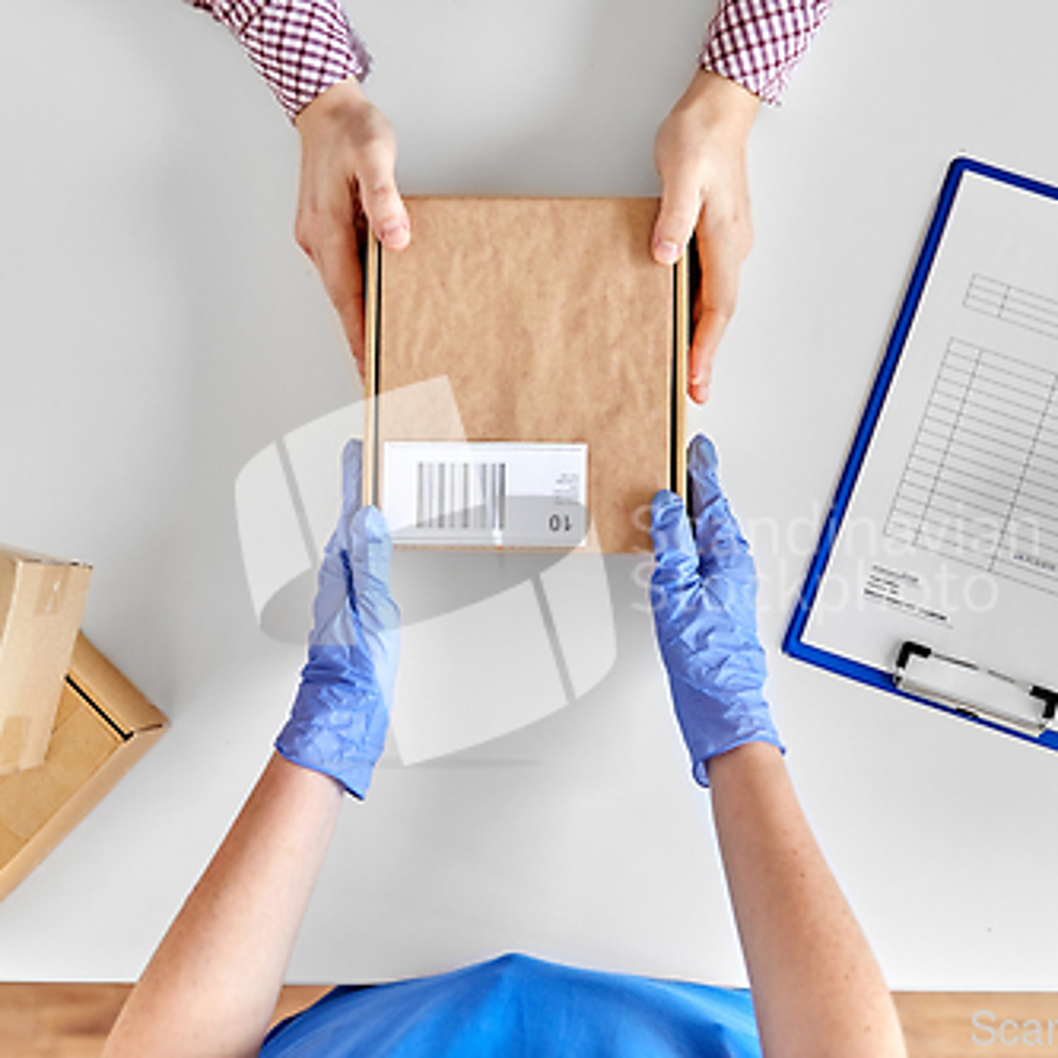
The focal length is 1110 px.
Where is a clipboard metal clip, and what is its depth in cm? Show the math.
Pixel: (976, 691)
Endpoints: (897, 662), (1053, 716)
Span in pixels = √((1053 − 897)² + (716 − 662)²) = 165 px
Real span ≈ 9.7 cm
Depth = focal length × real span / span in pixels = 1110 × 9.7 / 165 = 65.3 cm
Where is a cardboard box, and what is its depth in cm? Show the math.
Pixel: (532, 351)
Endpoints: (373, 239), (681, 471)
Span in pixels = √((681 − 373)² + (471 − 239)²) = 386 px
Real span ≈ 18.6 cm
Depth = focal length × real span / span in pixels = 1110 × 18.6 / 386 = 53.5 cm
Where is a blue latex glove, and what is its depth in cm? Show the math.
Pixel: (347, 646)
Endpoints: (338, 779), (360, 443)
Span in pixels = √((360 − 338)² + (779 − 443)²) = 337 px
Real span ≈ 18.3 cm
Depth = focal length × real span / span in pixels = 1110 × 18.3 / 337 = 60.3 cm
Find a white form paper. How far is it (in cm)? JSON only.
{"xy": [1053, 446], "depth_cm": 65.5}
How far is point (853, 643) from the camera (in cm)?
66.0
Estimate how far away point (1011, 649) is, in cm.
65.4
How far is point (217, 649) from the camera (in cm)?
66.8
